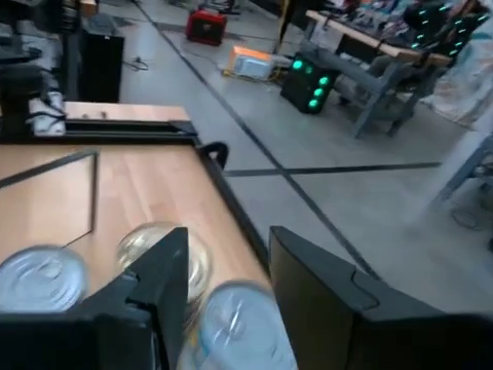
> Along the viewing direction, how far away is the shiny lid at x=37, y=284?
31.6 centimetres
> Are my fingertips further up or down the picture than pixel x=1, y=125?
down
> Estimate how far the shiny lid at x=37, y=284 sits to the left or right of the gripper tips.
left 16.2 centimetres
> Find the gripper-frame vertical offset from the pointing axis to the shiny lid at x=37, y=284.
down 14.5 centimetres
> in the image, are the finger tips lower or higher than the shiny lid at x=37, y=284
higher
